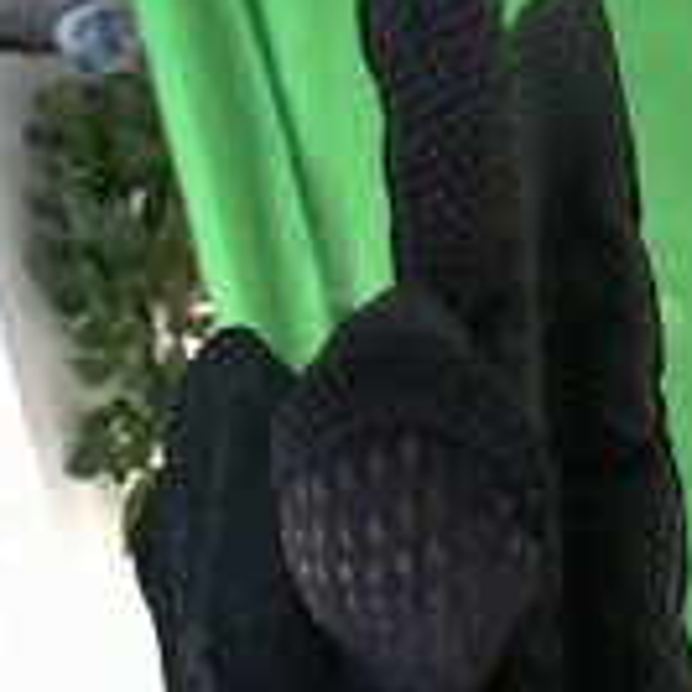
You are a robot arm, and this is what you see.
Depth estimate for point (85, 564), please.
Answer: Its depth is about 280 centimeters.
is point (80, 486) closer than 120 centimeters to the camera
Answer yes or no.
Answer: No.
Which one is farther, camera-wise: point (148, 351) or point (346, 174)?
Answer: Point (148, 351) is farther.
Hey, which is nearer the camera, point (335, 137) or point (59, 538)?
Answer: Point (335, 137) is the nearer one.
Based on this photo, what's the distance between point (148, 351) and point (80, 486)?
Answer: approx 44 centimeters
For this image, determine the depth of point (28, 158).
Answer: Around 281 centimeters.
